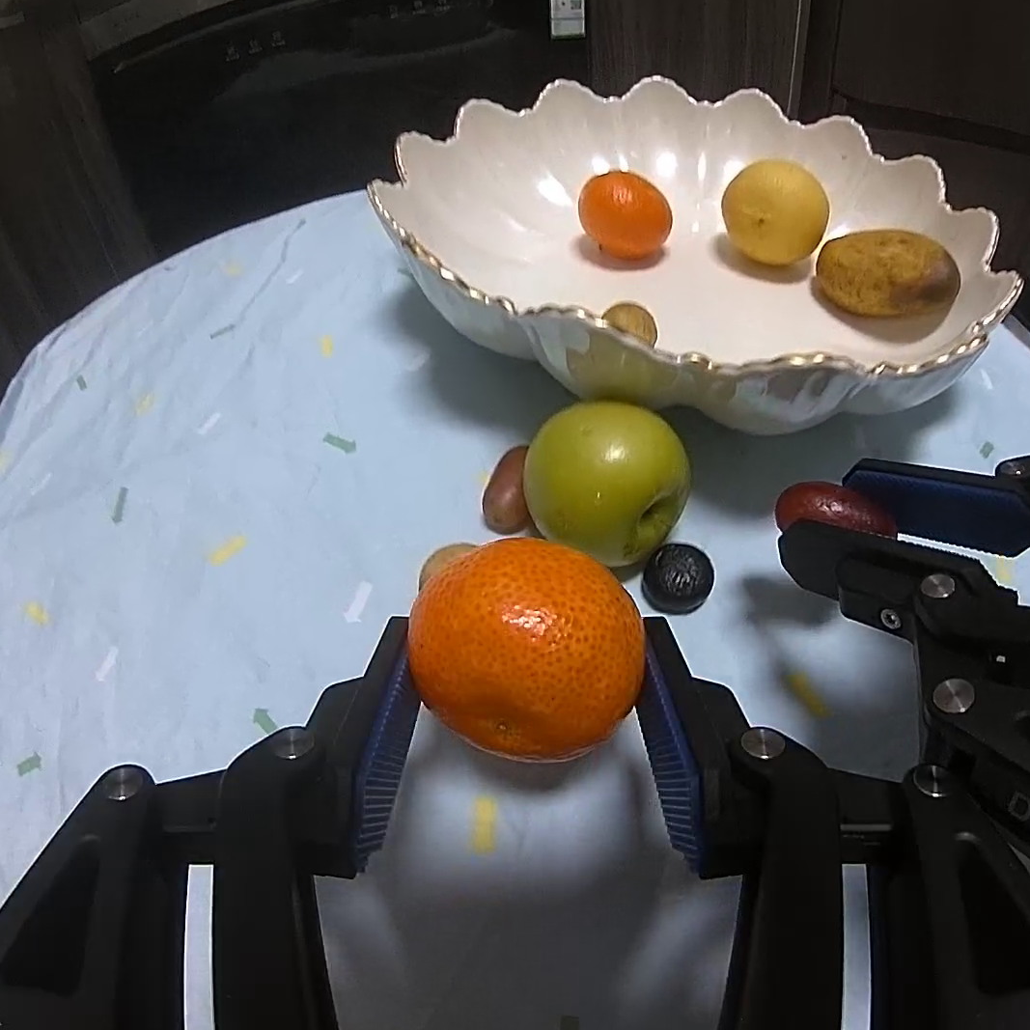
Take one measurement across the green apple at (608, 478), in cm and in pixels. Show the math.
Actual span ≈ 4.7 cm
Edges: (531, 444), (682, 511)
Span in the image = √((682 - 531)² + (511 - 444)²) = 165 px
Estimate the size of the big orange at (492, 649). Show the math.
Actual span ≈ 4.2 cm
Edges: (408, 649), (643, 649)
Span in the image = 643 - 408 = 235 px
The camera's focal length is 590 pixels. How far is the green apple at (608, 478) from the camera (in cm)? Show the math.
Depth = focal length · actual span / span in the image = 590 · 4.7 / 165 = 16.8 cm
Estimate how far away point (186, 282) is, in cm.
31.4
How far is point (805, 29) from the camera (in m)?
0.594
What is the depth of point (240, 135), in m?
0.558
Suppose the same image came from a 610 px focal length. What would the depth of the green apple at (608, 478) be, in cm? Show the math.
Depth = focal length · actual span / span in the image = 610 · 4.7 / 165 = 17.4 cm
